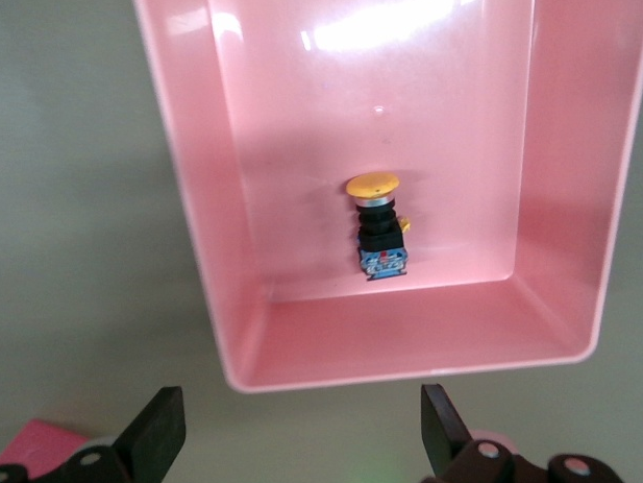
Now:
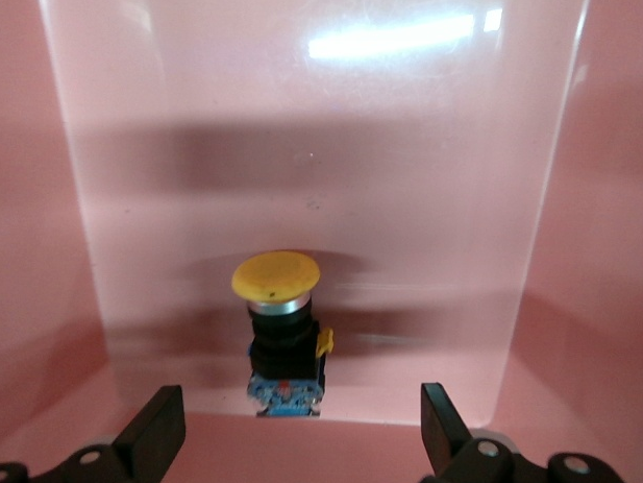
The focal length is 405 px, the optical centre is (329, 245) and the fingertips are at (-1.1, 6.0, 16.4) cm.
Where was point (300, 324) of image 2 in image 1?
[390, 213]
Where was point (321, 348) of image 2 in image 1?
[403, 227]
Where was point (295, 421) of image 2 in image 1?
[388, 288]
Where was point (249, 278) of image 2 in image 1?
[358, 185]
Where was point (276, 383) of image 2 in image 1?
[379, 254]
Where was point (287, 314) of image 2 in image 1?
[382, 205]
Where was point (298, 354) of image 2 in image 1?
[391, 231]
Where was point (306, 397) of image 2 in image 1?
[398, 262]
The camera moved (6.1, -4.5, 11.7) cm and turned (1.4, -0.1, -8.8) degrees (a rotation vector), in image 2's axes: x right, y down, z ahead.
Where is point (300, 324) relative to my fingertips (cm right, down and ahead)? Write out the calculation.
Same point in image 1: (390, 213)
Lens distortion: small
Corrected for the turn = (390, 213) rotated by (-1.4, 0.1, 8.8) degrees = (394, 233)
Parallax in x = 394 - 300 = 94 px
Pixels from centre = 394 - 329 = 65 px
Depth = (focal length * move right - pixels from centre * move ahead) / parallax = (405 * 6.1 - 65 * 11.7) / 94 = (2470.5 - 760.5) / 94 = 1710 / 94 = 18.2 cm
Right of the camera = (x - centre x) * depth / focal length = (300 - 329) * 18.2 / 405 = -1.3 cm
Down from the camera = (y - centre y) * depth / focal length = (324 - 245) * 18.2 / 405 = 3.6 cm
Offset = (right, down, depth) - fingertips = (-1.3, 3.6, 18.2) - (-1.1, 6.0, 16.4) = (-0.2, -2.4, 1.8) cm
If I closed now, would that point be between the fingertips? no
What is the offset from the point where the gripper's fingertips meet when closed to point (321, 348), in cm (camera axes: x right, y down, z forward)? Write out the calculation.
Same point in image 1: (403, 227)
Lens distortion: small
Corrected for the turn = (403, 227) rotated by (-1.4, 0.1, 8.8) degrees = (405, 248)
Parallax in y = 248 - 348 = -100 px
Pixels from centre = 248 - 245 = 3 px
Depth = (focal length * move down - pixels from centre * move ahead) / parallax = (405 * (-4.5) - 3 * 11.7) / (-100) = (-1822.5 - 35.1) / (-100) = -1857.6 / (-100) = 18.6 cm
Right of the camera = (x - centre x) * depth / focal length = (321 - 329) * 18.6 / 405 = -0.4 cm
Down from the camera = (y - centre y) * depth / focal length = (348 - 245) * 18.6 / 405 = 4.7 cm
Offset = (right, down, depth) - fingertips = (-0.4, 4.7, 18.6) - (-1.1, 6.0, 16.4) = (0.7, -1.3, 2.2) cm
If I closed now, would that point be between the fingertips? no
